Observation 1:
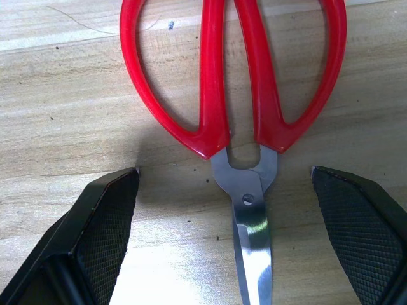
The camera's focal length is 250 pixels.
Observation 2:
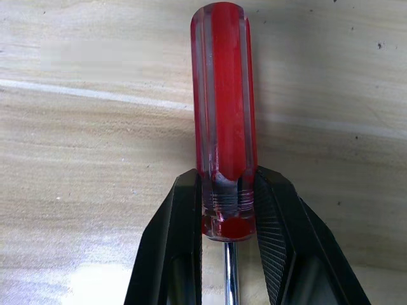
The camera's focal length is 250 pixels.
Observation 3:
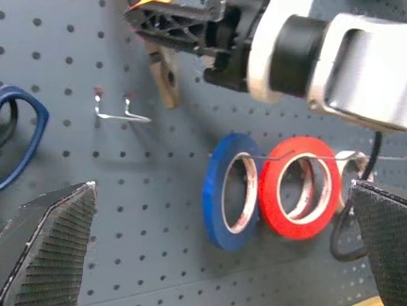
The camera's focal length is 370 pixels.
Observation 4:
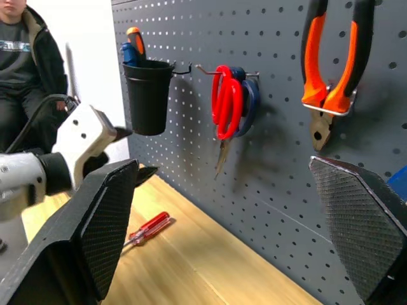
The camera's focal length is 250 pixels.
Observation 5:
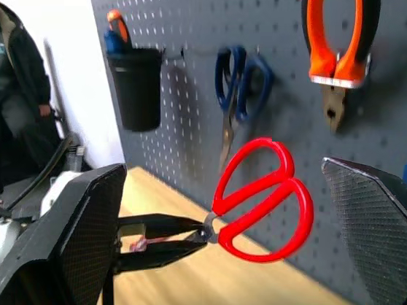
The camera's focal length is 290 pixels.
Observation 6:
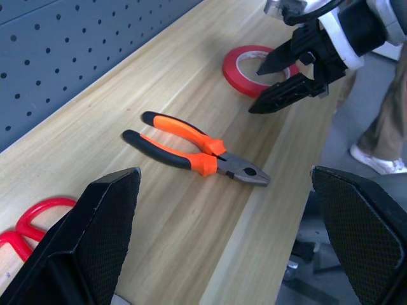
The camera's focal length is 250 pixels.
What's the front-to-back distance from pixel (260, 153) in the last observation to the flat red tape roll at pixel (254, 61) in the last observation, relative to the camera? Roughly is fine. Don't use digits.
ten centimetres
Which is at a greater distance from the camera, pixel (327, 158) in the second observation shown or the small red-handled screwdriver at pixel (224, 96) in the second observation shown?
pixel (327, 158) in the second observation shown
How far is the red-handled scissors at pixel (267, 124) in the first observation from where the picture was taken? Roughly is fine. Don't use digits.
ten centimetres
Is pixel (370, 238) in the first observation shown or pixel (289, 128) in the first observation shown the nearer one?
pixel (370, 238) in the first observation shown
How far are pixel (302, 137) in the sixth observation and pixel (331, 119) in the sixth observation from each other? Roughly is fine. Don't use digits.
six centimetres
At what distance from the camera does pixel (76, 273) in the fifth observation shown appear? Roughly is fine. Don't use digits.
six centimetres
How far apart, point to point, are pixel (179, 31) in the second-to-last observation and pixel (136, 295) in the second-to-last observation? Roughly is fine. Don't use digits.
thirty-eight centimetres
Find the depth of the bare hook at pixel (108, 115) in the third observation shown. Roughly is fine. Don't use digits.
thirty-one centimetres
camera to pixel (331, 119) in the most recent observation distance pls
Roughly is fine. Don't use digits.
thirty-three centimetres
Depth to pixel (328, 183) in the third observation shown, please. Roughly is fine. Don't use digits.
forty-six centimetres
